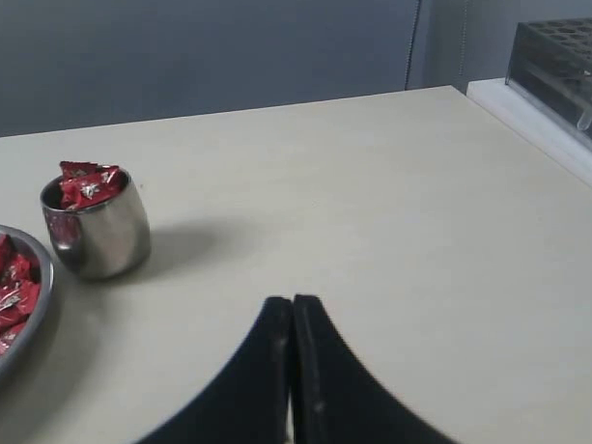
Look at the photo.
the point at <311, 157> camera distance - 55.1 centimetres
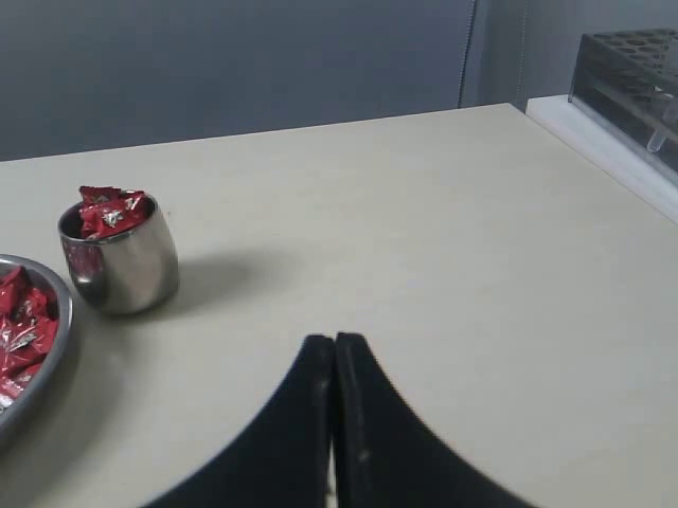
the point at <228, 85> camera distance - 84.6 centimetres
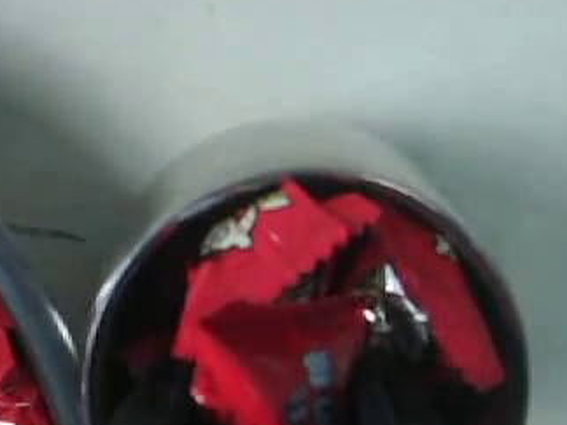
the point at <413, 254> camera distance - 12.2 centimetres
